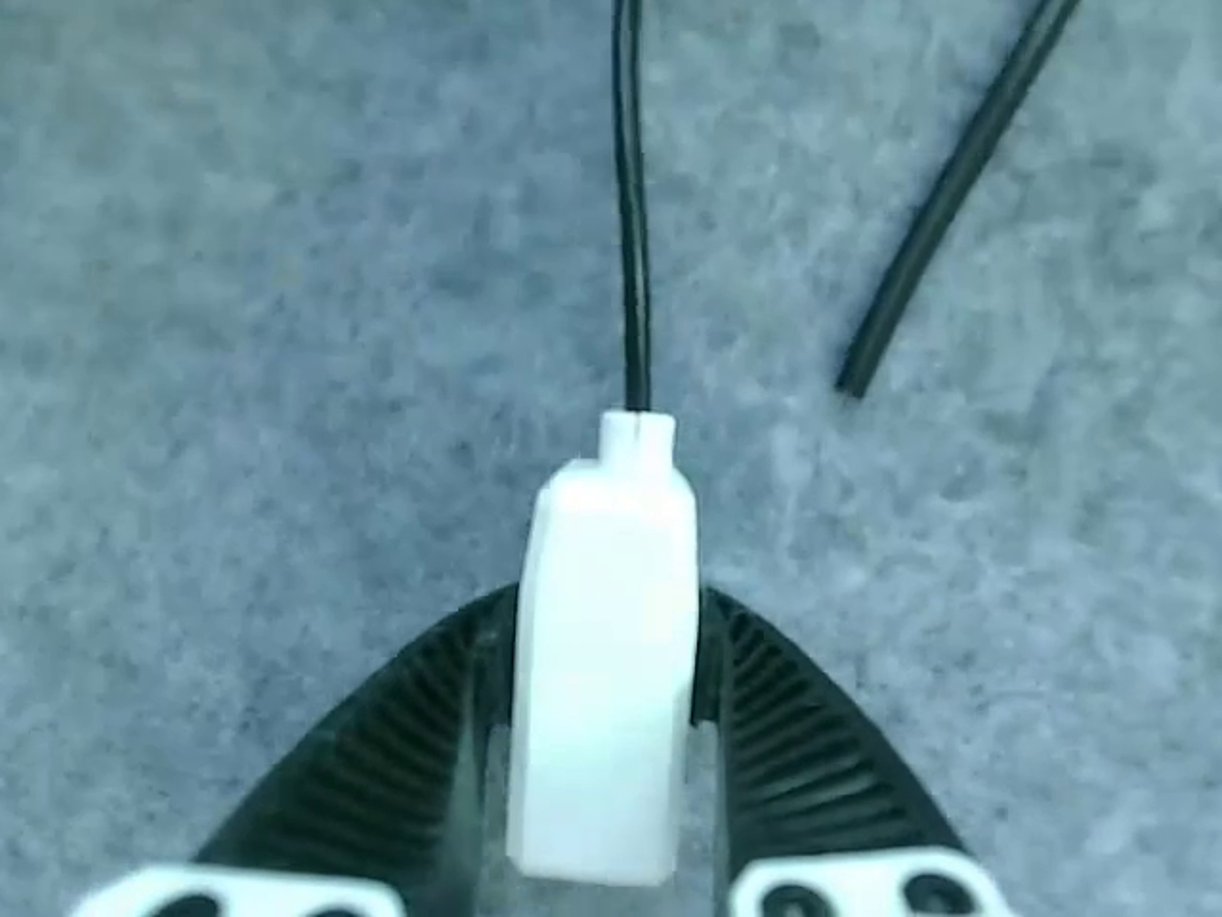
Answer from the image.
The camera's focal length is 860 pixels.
Across, is the white connector bigger than 1.5 inches? no
What's the end-to-end length of the white connector? (Unit: inches) In the real world, the longest dimension of the white connector is about 2.3 inches.
What's the z-distance of the white connector from the camera? (Unit: inches) Seen from the camera, the white connector lies at a depth of 4.2 inches.
